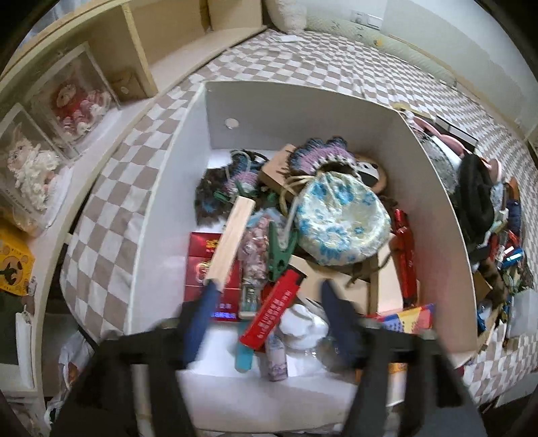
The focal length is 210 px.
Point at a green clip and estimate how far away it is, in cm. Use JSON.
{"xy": [279, 258], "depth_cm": 17.6}
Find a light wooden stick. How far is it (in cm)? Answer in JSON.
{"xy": [230, 238], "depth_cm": 19.1}
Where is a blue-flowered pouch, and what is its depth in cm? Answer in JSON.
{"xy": [342, 222], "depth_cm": 18.1}
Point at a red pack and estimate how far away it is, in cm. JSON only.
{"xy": [202, 244], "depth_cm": 19.9}
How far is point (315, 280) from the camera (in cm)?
17.8
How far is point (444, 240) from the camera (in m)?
0.152
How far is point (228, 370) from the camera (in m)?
0.171
